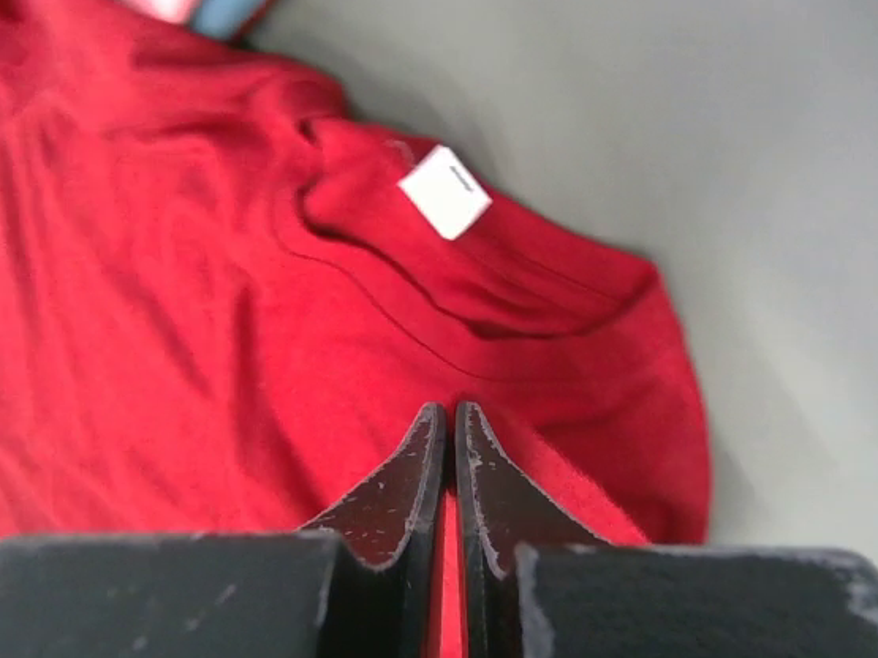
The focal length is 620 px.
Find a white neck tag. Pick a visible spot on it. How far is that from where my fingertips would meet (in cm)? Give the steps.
Where the fingertips would meet: at (452, 413), depth ≈ 14.9 cm
White neck tag: at (445, 192), depth ≈ 21.6 cm
Ahead = object depth - fingertip depth = 21.6 - 14.9 = 6.7 cm
Right of the fingertips ≈ -0.4 cm
Down from the fingertips ≈ -6.8 cm
Total distance = √(ahead² + right² + down²) = √(6.7² + (-0.4)² + (-6.8)²) = 9.6 cm
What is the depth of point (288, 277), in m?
0.286
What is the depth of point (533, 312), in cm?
23.3
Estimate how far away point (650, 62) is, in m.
0.198
